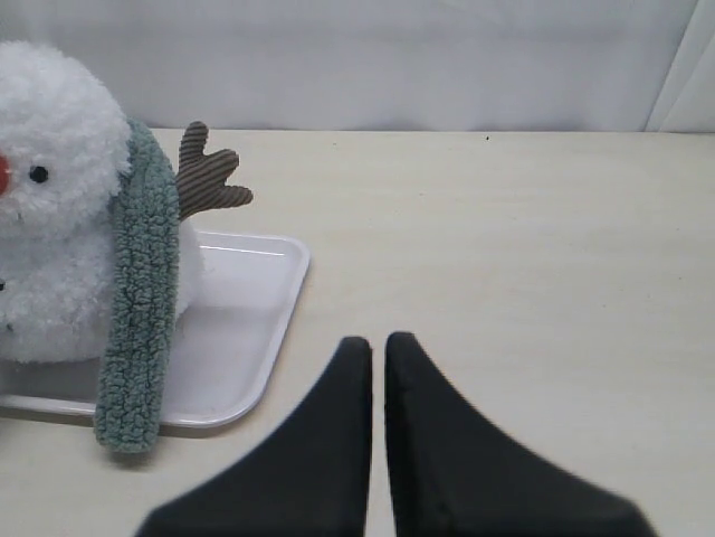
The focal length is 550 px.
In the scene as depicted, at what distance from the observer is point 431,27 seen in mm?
628

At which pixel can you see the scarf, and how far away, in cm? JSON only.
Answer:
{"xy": [139, 291], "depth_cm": 29.3}

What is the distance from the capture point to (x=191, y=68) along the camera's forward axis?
656 mm

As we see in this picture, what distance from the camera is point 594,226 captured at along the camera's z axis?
0.505 meters

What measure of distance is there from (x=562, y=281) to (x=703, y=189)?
0.810 ft

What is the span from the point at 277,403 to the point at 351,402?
258 millimetres

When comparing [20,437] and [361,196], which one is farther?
[361,196]

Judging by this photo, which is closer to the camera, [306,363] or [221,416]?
[221,416]

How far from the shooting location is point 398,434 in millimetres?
93

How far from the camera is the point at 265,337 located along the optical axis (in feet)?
1.237

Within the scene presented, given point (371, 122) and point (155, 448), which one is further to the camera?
point (371, 122)

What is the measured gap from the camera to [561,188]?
56.5 centimetres

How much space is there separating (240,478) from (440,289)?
0.370 m

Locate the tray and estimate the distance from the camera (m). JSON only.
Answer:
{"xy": [240, 336], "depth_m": 0.378}

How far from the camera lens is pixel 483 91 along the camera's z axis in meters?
0.669

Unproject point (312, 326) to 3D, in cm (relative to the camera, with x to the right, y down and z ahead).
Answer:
(-3.1, 5.6, 38.8)

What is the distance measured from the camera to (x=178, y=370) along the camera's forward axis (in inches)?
13.85

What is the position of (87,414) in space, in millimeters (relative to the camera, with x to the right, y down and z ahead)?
(-154, 96, 318)

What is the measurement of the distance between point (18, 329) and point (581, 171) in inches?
20.99
